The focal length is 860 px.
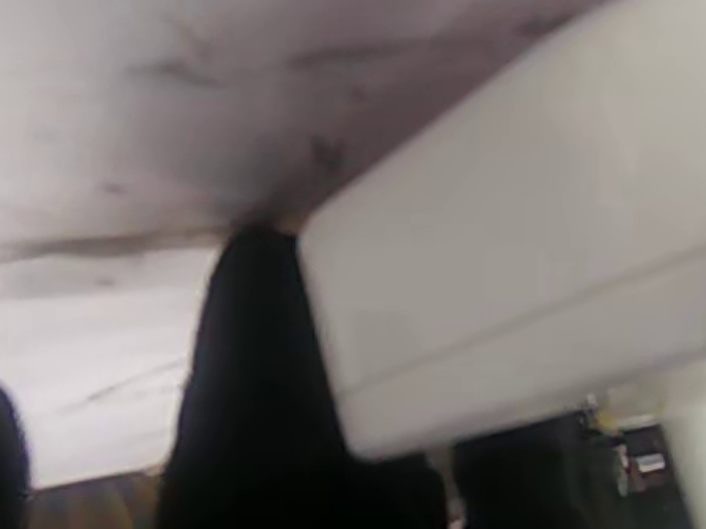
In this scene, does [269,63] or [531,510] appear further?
[531,510]

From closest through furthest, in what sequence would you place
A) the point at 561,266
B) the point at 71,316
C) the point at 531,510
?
1. the point at 561,266
2. the point at 531,510
3. the point at 71,316

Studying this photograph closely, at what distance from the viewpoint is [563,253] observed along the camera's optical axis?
0.074 metres

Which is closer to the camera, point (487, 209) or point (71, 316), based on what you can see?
point (487, 209)

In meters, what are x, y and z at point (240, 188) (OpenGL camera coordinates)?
(-0.015, 0.010, -0.121)

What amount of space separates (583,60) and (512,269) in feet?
0.063

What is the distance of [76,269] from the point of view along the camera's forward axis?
0.135 metres

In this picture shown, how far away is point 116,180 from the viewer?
0.364ft

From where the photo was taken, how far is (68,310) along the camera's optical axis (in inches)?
5.98

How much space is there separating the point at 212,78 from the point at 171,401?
0.534ft

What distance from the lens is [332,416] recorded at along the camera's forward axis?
0.103 meters

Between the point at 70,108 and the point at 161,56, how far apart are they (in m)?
0.012

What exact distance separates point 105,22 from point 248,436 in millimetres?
47

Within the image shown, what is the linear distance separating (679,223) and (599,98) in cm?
1.3

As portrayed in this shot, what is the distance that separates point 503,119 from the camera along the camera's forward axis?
0.081 meters

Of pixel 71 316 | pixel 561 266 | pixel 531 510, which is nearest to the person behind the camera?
pixel 561 266

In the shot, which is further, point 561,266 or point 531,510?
point 531,510

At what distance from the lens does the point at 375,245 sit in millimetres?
95

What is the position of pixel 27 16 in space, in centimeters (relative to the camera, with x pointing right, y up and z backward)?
(-2.8, 2.1, -7.8)

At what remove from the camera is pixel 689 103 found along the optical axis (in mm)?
69

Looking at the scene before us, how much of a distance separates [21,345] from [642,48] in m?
0.131

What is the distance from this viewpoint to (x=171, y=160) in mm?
109

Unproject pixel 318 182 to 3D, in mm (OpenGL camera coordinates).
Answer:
(-5, 12, -125)
